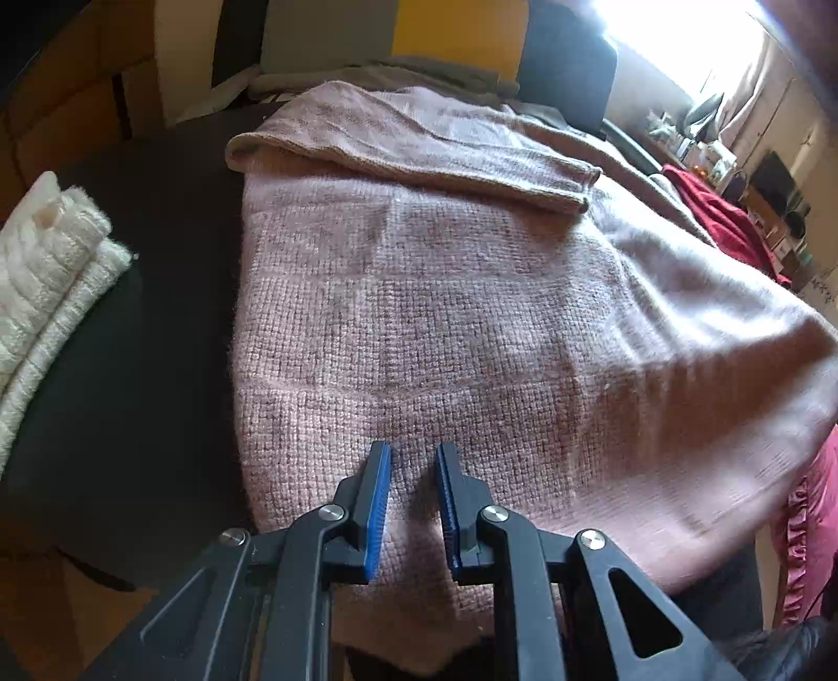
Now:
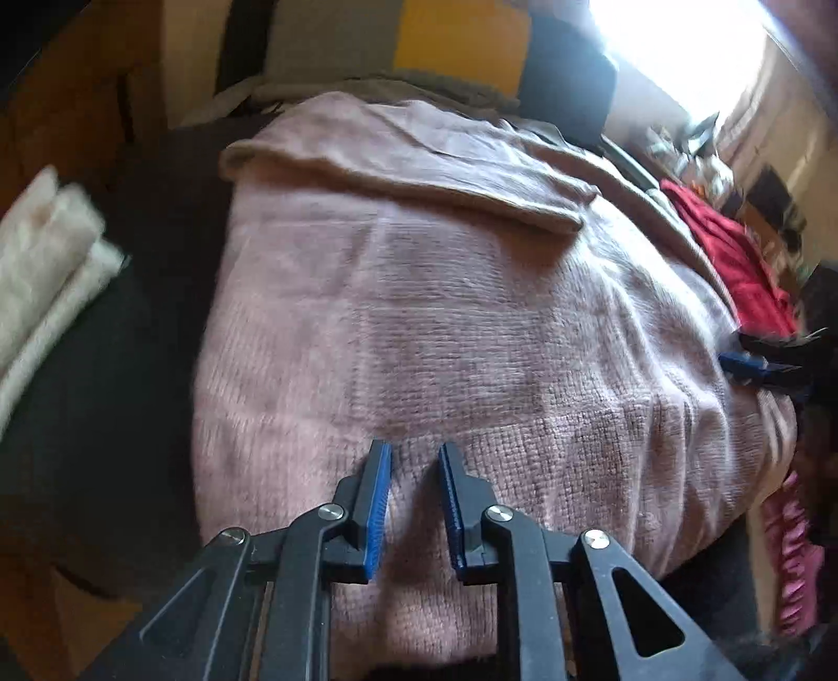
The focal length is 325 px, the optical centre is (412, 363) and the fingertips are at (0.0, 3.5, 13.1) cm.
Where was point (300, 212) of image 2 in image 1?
[315, 197]
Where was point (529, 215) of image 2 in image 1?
[536, 198]
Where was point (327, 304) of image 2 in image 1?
[353, 282]
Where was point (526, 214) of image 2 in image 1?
[532, 197]
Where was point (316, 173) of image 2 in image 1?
[326, 160]
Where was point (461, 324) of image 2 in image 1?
[483, 294]
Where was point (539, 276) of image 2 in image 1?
[552, 249]
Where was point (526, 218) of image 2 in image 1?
[533, 200]
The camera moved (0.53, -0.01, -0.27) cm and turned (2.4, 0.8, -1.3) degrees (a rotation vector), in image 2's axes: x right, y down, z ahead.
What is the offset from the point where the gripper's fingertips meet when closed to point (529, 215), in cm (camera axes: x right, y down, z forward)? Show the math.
Match in image 1: (536, 198)
Lens distortion: too large to triangulate
Depth by eye ≈ 22.7 cm
Right of the camera ≈ 9.4 cm
Down from the camera ≈ -11.8 cm
From the fingertips = (right, down, depth) - fingertips = (9.4, -11.8, 22.7) - (0.0, 3.5, 13.1) = (9.4, -15.3, 9.6) cm
If I closed now, would that point be between the fingertips? no
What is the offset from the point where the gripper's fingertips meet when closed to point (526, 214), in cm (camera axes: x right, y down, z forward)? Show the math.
Match in image 1: (532, 197)
Lens distortion: too large to triangulate
Depth by eye ≈ 22.7 cm
Right of the camera ≈ 9.1 cm
Down from the camera ≈ -11.8 cm
From the fingertips = (right, down, depth) - fingertips = (9.1, -11.8, 22.7) - (0.0, 3.5, 13.1) = (9.1, -15.3, 9.6) cm
If I closed now, would that point be between the fingertips? no
